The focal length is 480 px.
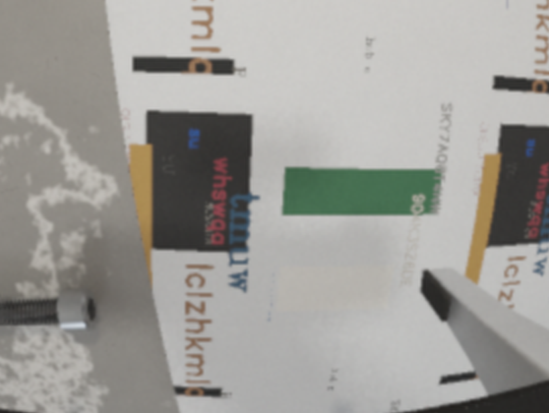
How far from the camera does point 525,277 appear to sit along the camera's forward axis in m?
0.289

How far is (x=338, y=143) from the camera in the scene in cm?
24.7

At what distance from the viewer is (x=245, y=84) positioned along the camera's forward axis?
0.233 m

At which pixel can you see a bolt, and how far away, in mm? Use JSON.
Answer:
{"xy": [47, 312], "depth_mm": 240}

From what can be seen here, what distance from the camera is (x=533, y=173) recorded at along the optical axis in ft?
0.875

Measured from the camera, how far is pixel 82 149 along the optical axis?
233 millimetres

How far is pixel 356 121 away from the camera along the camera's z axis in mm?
245
